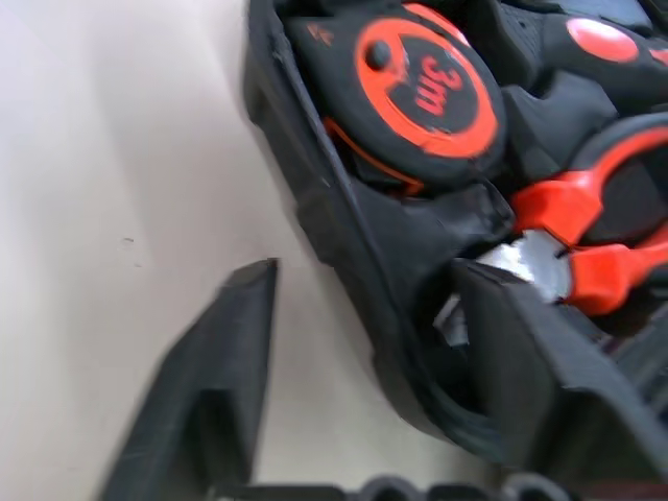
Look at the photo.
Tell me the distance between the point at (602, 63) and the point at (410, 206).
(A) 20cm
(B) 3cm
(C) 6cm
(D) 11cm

D

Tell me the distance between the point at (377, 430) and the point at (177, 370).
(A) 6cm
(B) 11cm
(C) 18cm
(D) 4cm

A

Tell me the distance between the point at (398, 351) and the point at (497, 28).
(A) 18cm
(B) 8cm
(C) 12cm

C

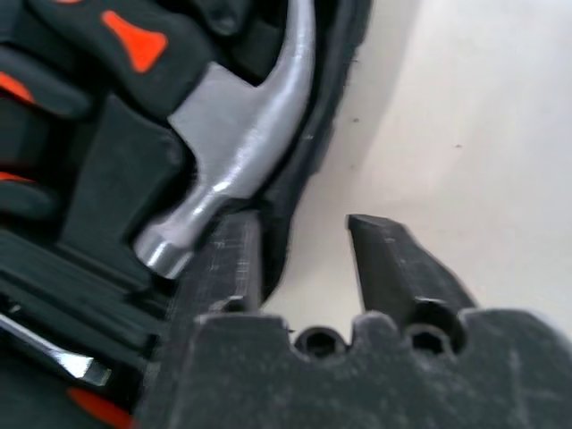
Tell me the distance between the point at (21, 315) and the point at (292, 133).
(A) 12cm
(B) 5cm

A

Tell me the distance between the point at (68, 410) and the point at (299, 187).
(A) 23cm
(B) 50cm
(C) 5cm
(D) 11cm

D

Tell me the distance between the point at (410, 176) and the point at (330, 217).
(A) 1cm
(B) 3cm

B

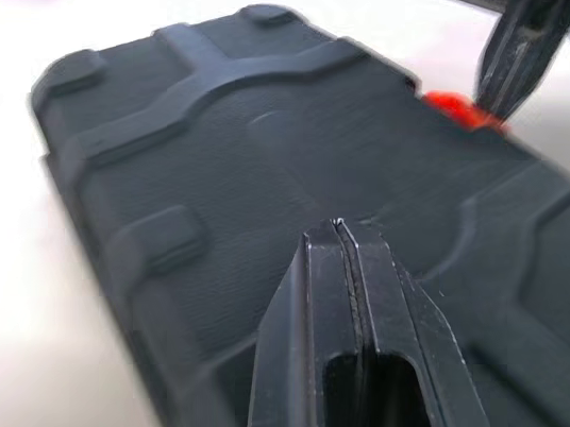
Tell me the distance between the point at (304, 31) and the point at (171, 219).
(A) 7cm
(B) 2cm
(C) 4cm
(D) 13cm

D

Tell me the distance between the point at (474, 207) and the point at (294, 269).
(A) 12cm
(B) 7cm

B

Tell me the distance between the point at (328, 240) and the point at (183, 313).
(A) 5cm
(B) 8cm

A

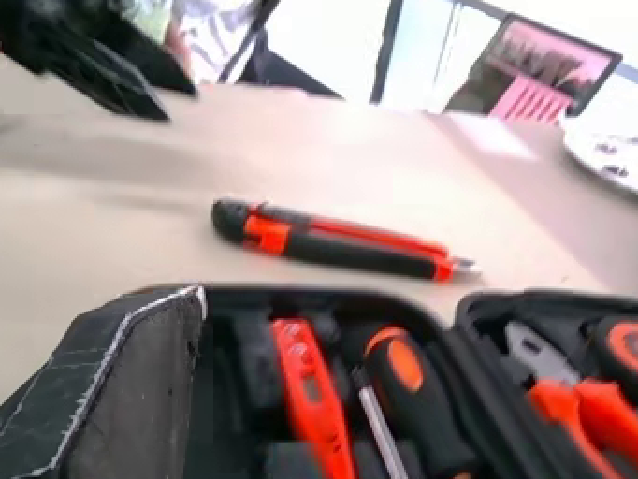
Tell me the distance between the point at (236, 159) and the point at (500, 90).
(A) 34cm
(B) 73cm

B

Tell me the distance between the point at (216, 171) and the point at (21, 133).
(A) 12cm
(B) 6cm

A

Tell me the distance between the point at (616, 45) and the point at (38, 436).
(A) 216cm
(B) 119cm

B

